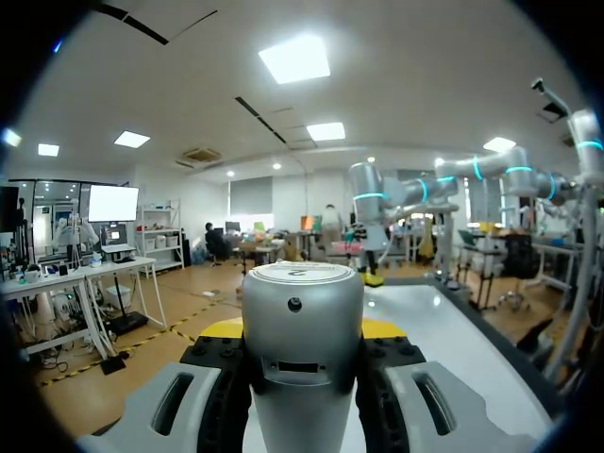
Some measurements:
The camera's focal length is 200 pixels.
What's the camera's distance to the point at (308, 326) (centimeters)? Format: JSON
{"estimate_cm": 6.6}
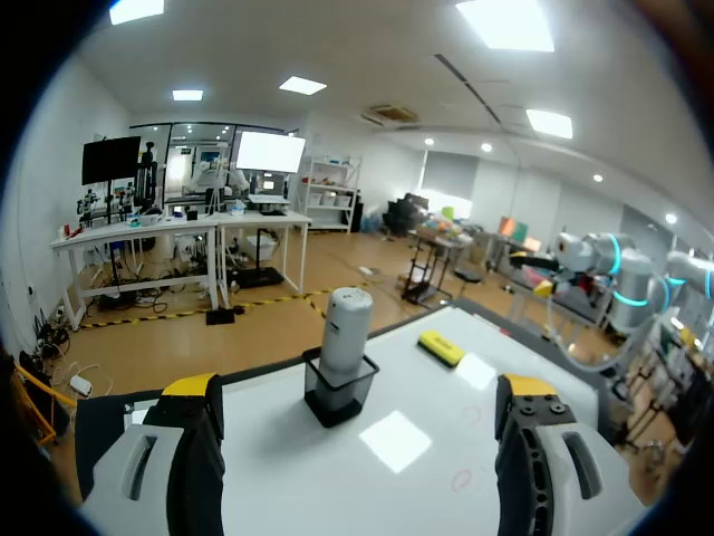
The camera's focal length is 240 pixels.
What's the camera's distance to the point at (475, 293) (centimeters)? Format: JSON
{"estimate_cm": 309.1}
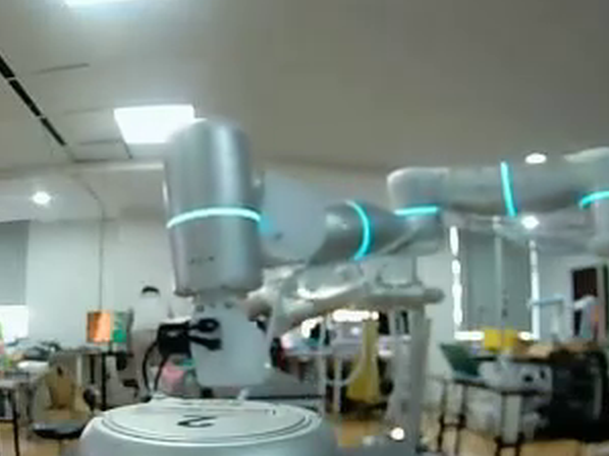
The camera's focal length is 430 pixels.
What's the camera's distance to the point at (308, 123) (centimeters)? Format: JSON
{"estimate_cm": 352.4}
